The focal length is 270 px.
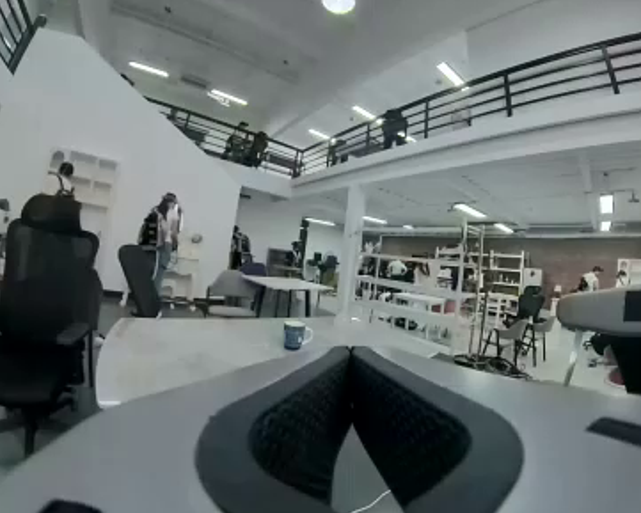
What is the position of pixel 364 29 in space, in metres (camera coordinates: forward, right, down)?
(4.398, 0.842, -4.775)

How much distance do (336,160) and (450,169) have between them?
3025mm

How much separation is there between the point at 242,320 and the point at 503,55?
4.38m

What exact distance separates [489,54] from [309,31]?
404.2 centimetres

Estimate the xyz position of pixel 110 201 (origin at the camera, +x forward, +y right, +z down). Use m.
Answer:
(3.095, -2.806, -0.643)

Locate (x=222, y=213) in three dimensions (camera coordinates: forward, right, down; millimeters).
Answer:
(4077, -1532, -639)

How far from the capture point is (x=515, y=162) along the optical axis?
2422 millimetres

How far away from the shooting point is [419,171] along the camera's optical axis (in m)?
3.34

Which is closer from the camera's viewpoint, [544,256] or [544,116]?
[544,116]

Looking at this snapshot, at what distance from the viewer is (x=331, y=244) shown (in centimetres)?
761.9

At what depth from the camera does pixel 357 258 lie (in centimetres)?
449.2

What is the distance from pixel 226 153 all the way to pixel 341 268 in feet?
11.97

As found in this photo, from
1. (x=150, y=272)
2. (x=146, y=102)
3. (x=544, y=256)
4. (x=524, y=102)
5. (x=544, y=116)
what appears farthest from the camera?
(x=544, y=256)

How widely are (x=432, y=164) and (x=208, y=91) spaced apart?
714.9cm

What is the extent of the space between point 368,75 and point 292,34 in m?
2.15

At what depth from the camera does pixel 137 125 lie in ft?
10.39

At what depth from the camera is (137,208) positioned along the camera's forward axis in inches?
131.01

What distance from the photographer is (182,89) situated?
686.6 cm

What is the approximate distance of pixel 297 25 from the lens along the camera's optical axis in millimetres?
4660

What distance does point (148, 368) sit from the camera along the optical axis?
63.6 cm

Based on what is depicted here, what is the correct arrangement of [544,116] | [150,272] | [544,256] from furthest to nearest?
[544,256] → [544,116] → [150,272]

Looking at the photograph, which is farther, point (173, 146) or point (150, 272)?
point (173, 146)

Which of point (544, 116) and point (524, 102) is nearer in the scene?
point (544, 116)
